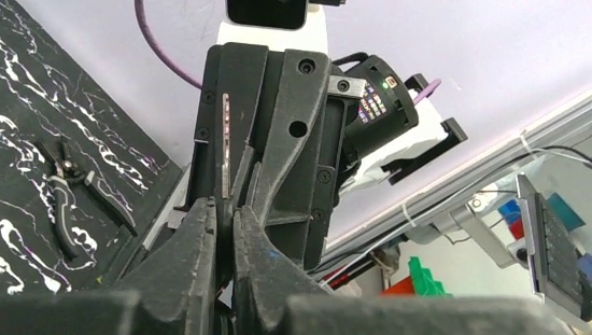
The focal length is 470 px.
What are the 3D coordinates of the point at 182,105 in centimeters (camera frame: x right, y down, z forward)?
(-19.2, -10.5, 76.6)

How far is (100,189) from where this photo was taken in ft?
1.936

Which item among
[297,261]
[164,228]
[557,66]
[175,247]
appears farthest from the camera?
[557,66]

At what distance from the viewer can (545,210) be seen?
741 millimetres

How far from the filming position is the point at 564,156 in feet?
2.339

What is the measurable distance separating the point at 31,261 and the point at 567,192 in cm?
361.3

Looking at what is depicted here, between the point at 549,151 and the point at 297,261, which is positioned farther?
the point at 549,151

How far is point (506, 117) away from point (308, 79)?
0.621 m

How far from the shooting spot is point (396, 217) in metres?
0.816

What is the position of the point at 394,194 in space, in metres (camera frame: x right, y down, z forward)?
(0.163, 0.045, 0.819)

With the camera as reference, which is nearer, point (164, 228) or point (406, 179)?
point (164, 228)

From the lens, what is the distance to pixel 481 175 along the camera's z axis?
2.521 ft

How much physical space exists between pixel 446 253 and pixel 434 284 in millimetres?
419

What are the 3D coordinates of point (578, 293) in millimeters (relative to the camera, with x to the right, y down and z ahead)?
(487, 219, 884)

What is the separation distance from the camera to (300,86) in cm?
20.7

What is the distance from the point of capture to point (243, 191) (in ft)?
0.586

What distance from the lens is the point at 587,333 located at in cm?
252.4

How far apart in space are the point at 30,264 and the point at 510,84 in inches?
26.92

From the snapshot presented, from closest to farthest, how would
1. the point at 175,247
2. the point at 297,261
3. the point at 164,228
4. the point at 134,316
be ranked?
the point at 134,316
the point at 175,247
the point at 297,261
the point at 164,228

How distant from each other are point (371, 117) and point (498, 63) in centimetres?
48.5

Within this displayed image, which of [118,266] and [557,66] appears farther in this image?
[557,66]

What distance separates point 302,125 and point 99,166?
1.636 ft

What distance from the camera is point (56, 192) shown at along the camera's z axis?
520 millimetres
